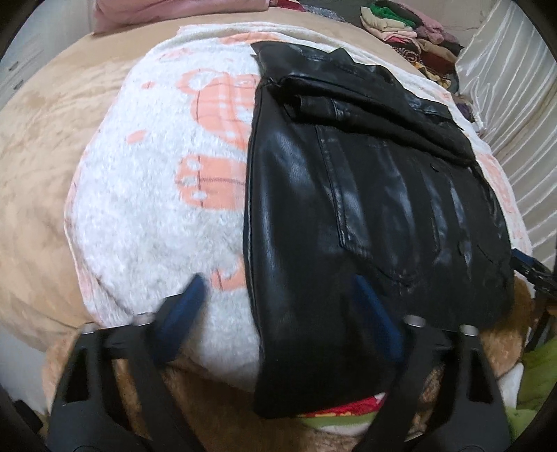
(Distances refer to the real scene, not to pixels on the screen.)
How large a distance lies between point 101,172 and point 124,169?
0.024 meters

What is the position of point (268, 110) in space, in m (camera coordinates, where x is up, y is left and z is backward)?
(0.101, 0.009, -0.176)

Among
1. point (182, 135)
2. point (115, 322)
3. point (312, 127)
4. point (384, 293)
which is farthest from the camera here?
point (312, 127)

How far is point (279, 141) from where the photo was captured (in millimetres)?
158

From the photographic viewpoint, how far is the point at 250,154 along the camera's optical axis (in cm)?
15.3

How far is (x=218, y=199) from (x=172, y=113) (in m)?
0.120

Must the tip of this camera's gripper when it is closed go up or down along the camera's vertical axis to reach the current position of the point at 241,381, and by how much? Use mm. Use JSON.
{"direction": "down", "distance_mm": 64}

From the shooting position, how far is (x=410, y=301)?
0.454 feet

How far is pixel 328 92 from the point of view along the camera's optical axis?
0.661 ft

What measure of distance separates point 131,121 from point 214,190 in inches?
5.29

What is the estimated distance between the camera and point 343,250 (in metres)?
0.139

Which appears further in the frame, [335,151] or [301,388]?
[335,151]

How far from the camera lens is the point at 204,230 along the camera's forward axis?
5.26 inches

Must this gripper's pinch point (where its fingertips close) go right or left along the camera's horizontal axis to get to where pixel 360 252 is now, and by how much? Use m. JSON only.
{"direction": "right", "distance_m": 0.058}

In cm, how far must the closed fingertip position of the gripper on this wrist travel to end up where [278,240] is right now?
2.4

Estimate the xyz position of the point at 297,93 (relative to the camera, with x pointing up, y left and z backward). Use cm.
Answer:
(13.8, -2.1, -20.0)

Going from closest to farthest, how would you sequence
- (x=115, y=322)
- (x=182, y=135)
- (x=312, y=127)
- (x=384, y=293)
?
(x=115, y=322) → (x=384, y=293) → (x=182, y=135) → (x=312, y=127)

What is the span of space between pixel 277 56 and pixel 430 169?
24.9 cm

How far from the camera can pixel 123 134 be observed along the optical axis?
0.150 metres

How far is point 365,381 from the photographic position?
101 mm

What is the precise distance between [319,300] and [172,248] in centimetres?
9.6

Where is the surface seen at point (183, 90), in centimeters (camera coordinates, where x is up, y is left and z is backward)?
(16.0, 11.4, -20.6)

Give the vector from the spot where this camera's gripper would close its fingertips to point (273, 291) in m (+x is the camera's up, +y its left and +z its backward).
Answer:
(-0.004, 0.002, 0.015)

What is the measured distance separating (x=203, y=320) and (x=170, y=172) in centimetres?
10.6

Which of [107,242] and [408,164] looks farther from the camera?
[408,164]

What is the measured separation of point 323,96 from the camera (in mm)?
204

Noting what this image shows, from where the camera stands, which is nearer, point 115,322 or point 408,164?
point 115,322
